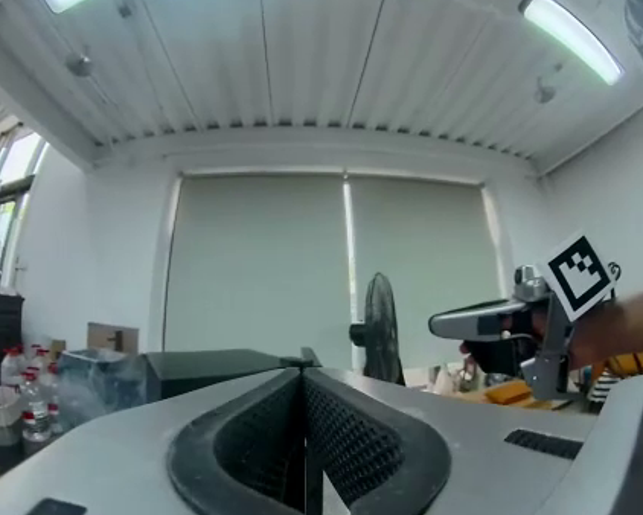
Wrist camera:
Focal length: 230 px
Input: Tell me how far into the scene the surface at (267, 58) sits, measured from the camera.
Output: ~1.30 m
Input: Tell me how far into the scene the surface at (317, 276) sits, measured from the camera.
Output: ~2.06 m
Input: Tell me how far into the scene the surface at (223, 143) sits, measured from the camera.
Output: ~1.91 m
